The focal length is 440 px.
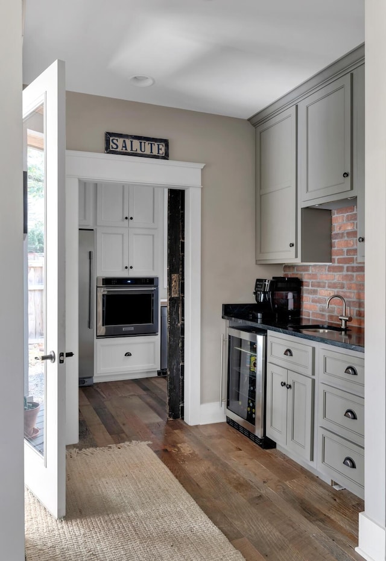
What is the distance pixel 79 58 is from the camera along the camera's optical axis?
8.79 feet

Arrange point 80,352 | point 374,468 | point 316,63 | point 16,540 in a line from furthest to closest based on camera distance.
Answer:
point 80,352, point 316,63, point 374,468, point 16,540

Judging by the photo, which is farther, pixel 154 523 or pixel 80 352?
pixel 80 352

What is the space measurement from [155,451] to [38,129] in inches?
86.5

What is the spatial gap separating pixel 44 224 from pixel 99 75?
1.26 m

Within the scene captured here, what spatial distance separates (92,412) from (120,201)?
228 centimetres

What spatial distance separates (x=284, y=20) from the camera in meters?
2.26

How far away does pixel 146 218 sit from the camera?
16.5 ft

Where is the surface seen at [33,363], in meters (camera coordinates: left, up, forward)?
(0.86, -0.45, 2.35)

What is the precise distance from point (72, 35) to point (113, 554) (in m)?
2.63

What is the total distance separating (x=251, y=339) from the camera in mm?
3264

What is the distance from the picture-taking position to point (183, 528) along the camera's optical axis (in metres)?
2.12

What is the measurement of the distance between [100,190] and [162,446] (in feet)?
9.36

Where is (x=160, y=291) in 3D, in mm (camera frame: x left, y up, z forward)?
(386, -131, 5109)

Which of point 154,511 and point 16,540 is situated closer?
point 16,540

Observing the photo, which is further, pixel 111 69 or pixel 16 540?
pixel 111 69

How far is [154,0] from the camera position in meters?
2.09

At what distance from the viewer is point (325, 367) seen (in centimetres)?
253

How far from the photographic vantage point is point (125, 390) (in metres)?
4.61

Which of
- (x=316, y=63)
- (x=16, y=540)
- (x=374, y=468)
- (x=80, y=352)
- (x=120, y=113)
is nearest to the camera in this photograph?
(x=16, y=540)

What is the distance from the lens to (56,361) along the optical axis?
213 cm

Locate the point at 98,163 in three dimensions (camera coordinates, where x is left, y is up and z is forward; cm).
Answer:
(70, 88, 325)

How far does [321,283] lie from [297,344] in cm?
81
